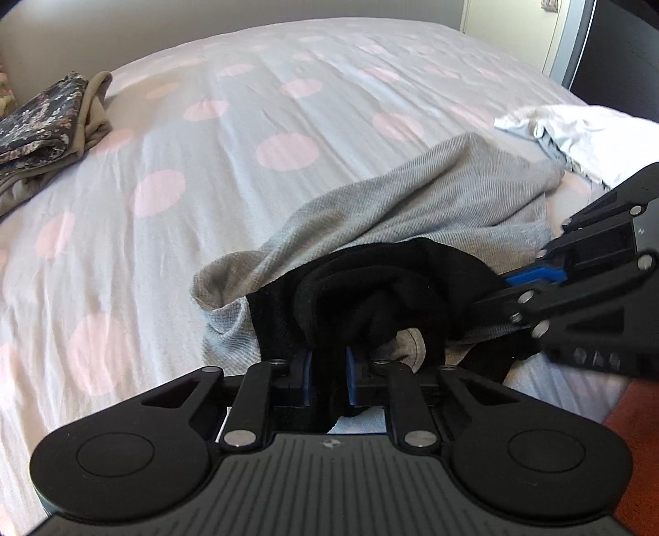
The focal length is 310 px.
Can you tell how far the crumpled black knit garment @ (371,289) is from the camera?
Estimated at 148 mm.
In this picture, how far from the camera is the white crumpled cloth @ (577,132)?
Approximately 334 mm.
Can you measure the white crumpled cloth @ (577,132) to the crumpled black knit garment @ (371,289)?
Around 483 mm.
Distance of the point at (101,199) relative to the point at (102,148)?
I'd say 142 mm.
Which object lies further away from the lens, the point at (306,13) or the point at (102,148)?
The point at (306,13), it's more distant.
Camera distance of the point at (504,97)?
Somewhere near 451 mm.
Quick sanity check: the point at (259,90) more than 200 mm out from the camera? Answer yes or no.
Yes.
Would you say the point at (160,320) is behind the point at (101,199), depth-wise, from the camera's view? Answer yes or no.
No.
